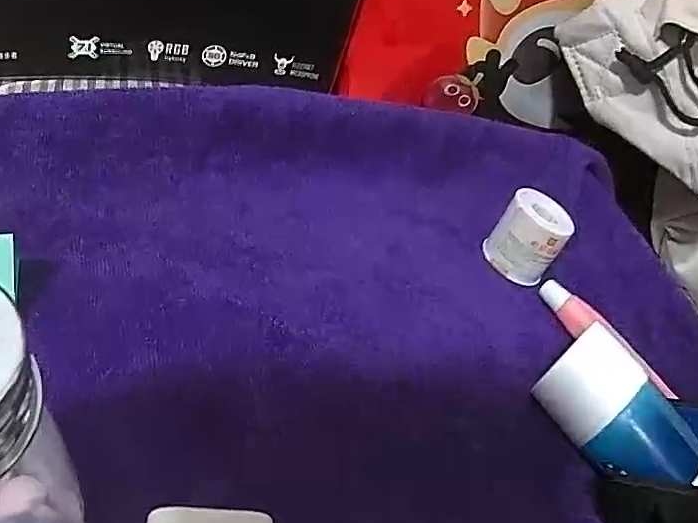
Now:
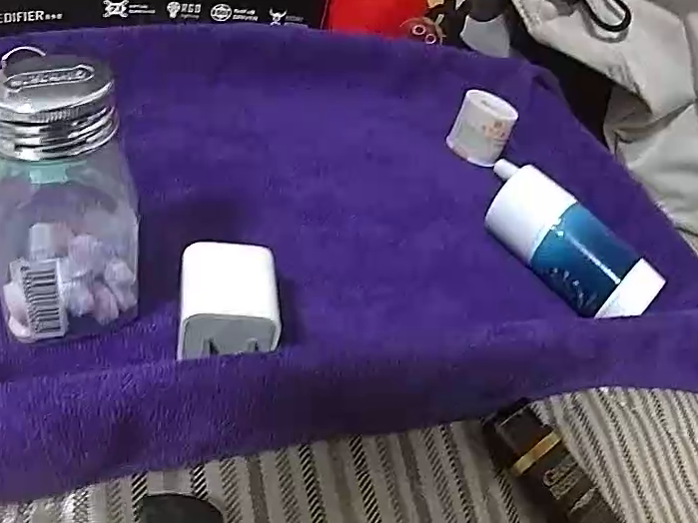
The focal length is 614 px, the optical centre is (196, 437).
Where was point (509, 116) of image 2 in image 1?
[565, 229]
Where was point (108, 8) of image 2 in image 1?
[74, 46]
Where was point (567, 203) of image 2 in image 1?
[639, 381]
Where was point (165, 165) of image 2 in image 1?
[129, 305]
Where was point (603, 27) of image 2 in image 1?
[679, 117]
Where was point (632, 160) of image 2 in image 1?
[680, 263]
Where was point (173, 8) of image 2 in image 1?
[154, 48]
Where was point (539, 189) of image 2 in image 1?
[608, 357]
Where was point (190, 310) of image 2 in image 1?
out of view
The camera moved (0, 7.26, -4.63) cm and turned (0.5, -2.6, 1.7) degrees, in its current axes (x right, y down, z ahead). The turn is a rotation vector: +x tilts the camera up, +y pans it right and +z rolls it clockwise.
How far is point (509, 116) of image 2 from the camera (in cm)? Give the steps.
In image 1: (565, 229)
Lens distortion: too large to triangulate
Estimated depth: about 24.1 cm
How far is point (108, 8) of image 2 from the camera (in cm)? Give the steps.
In image 1: (74, 46)
Lens distortion: too large to triangulate
Estimated depth: about 29.5 cm
